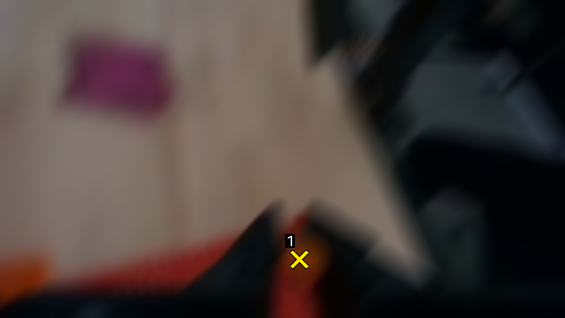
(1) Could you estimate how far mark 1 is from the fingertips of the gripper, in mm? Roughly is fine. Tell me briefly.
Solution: Approximately 34 millimetres.
